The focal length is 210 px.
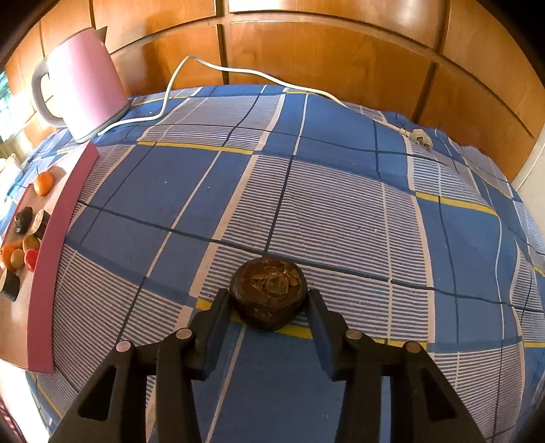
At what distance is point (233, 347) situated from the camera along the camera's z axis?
107 millimetres

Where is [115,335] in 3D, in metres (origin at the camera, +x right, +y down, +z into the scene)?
(-0.103, 0.066, 0.103)

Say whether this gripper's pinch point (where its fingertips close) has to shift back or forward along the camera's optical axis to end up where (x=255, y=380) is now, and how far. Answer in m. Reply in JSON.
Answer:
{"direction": "back", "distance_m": 0.032}

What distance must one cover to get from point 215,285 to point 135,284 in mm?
61

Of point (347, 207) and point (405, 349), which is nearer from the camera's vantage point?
point (405, 349)

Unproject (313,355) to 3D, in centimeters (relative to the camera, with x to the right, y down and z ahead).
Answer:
(2.6, 6.8, 10.5)

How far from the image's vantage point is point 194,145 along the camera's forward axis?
210mm

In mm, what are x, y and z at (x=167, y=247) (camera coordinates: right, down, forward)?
(-74, 7, 143)

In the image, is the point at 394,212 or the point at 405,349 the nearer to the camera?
the point at 405,349

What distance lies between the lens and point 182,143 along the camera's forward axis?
21.3cm

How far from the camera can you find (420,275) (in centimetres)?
13.0

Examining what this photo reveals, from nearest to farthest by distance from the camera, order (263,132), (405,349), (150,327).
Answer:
(405,349), (150,327), (263,132)

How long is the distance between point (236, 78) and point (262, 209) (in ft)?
1.063

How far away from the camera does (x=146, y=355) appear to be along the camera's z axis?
0.206 ft

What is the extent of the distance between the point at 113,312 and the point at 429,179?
1.033ft

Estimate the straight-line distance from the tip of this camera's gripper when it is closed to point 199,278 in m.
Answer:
0.047

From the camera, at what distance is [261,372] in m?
0.100

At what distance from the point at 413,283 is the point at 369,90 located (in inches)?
13.34

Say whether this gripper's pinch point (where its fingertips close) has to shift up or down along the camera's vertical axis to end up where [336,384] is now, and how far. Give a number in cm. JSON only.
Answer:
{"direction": "down", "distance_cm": 4.8}

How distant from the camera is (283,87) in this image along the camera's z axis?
0.275 metres

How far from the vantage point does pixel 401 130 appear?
223 millimetres

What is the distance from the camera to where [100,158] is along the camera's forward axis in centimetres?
21.0

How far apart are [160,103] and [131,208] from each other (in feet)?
0.862

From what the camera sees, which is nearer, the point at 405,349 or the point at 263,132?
the point at 405,349

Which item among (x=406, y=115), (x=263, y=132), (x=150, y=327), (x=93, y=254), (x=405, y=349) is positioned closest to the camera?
(x=405, y=349)

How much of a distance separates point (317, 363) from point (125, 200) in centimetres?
21.0

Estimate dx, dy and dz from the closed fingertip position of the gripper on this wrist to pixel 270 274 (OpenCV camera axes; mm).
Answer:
(0, -17, -19)
